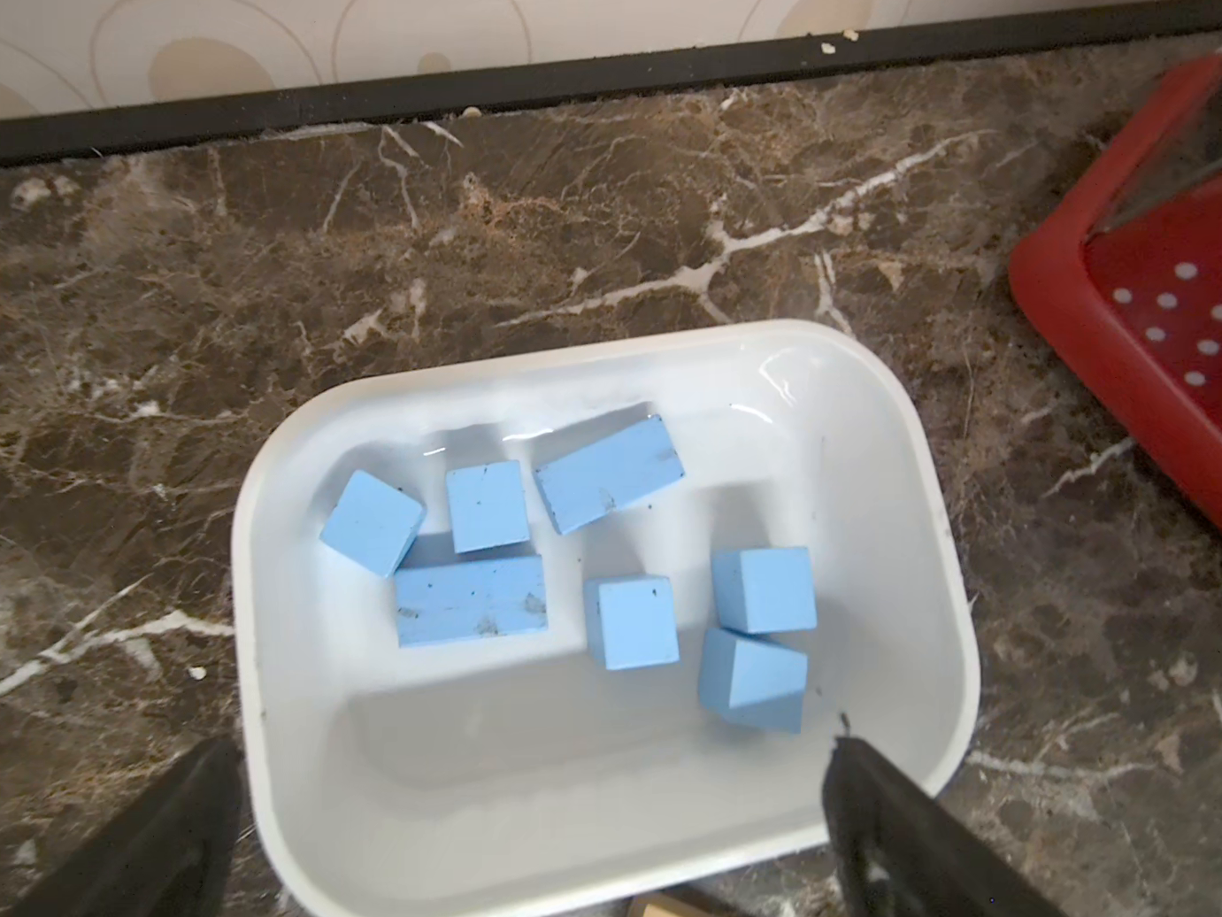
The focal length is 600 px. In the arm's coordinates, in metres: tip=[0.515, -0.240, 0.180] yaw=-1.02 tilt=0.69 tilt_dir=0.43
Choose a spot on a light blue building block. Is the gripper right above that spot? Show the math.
Light blue building block: pixel (754, 674)
Going straight down, the gripper lands at: (495, 650)
Error right in the image ≈ 0.099 m
Error up in the image ≈ -0.007 m
Image right, in the arm's axes = (cos(yaw), sin(yaw)) = (cos(-1.02), sin(-1.02)) = (0.523, -0.852)
Image up, in the arm's axes = (-sin(yaw), cos(yaw)) = (0.852, 0.523)
Move = error right * image right + error up * image up = 0.099 * (0.523, -0.852) + (-0.007) * (0.852, 0.523) = (0.046, -0.088) m
New position = tip + move = (0.515, -0.240) + (0.046, -0.088) = (0.561, -0.328) m
Distance to move = sqrt(0.046^2 + (-0.088)^2) = 0.099 m
Lined up (within 0.02 m)? 0.099 >= 0.02, so no
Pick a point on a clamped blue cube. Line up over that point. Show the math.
Clamped blue cube: pixel (765, 589)
Going straight down, the gripper lands at: (495, 650)
Error right in the image ≈ 0.106 m
Error up in the image ≈ 0.023 m
Image right, in the arm's axes = (cos(yaw), sin(yaw)) = (cos(-1.02), sin(-1.02)) = (0.523, -0.852)
Image up, in the arm's axes = (-sin(yaw), cos(yaw)) = (0.852, 0.523)
Move = error right * image right + error up * image up = 0.106 * (0.523, -0.852) + 0.023 * (0.852, 0.523) = (0.075, -0.078) m
New position = tip + move = (0.515, -0.240) + (0.075, -0.078) = (0.590, -0.318) m
Distance to move = sqrt(0.075^2 + (-0.078)^2) = 0.108 m
Lined up before moving (within 0.02 m)? 0.108 >= 0.02, so no
